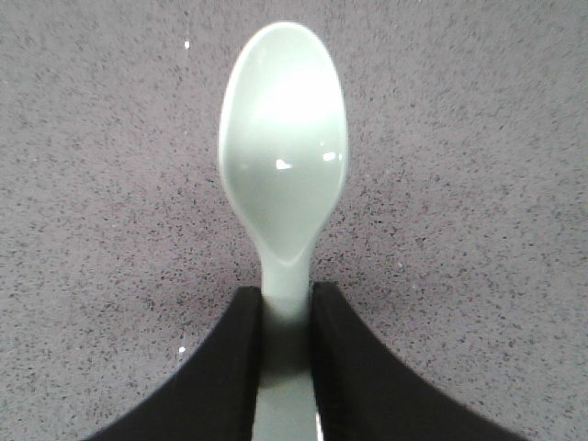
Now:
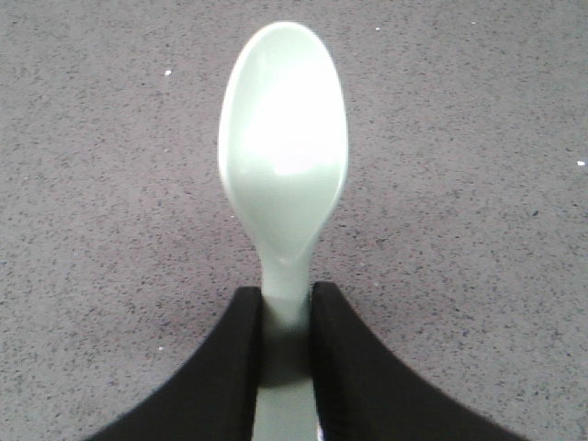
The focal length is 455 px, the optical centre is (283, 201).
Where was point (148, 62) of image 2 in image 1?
[164, 31]
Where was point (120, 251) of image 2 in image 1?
[138, 242]
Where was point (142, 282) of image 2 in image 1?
[162, 277]
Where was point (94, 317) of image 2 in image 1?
[110, 313]
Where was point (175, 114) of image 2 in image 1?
[195, 92]
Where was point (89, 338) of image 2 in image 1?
[106, 336]
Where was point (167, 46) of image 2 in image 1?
[186, 14]
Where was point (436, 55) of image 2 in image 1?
[484, 31]
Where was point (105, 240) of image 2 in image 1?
[121, 230]
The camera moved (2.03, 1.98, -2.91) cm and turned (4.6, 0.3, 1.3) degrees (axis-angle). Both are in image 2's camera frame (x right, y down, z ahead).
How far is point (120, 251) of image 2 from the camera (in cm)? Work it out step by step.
In image 1: (138, 242)
Lens distortion: small
Corrected for the turn = (138, 242) rotated by (-4.6, -0.3, -1.3) degrees = (135, 283)
Disparity in y = 283 - 251 = 32 px
Pixels from centre = 283 - 201 = 82 px
Depth = (focal length * move down - pixels from centre * move ahead) / disparity = (455 * 1.98 - 82 * (-2.91)) / 32 = (900.9 - (-238.62)) / 32 = 1139.52 / 32 = 35.6 cm
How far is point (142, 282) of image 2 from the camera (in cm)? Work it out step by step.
In image 1: (162, 277)
Lens distortion: small
Corrected for the turn = (162, 277) rotated by (-4.6, -0.3, -1.3) degrees = (160, 318)
Disparity in y = 318 - 282 = 36 px
Pixels from centre = 318 - 201 = 117 px
Depth = (focal length * move down - pixels from centre * move ahead) / disparity = (455 * 1.98 - 117 * (-2.91)) / 36 = (900.9 - (-340.47)) / 36 = 1241.37 / 36 = 34.5 cm
